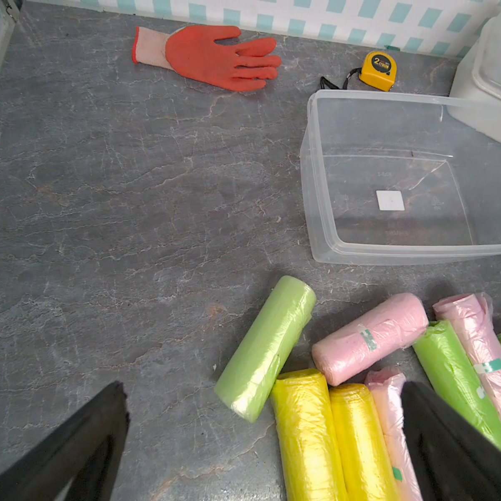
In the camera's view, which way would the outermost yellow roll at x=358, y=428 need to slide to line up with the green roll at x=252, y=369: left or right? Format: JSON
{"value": "left"}
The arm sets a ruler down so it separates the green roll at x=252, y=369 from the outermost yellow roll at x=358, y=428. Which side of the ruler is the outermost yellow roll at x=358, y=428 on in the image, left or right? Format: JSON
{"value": "right"}
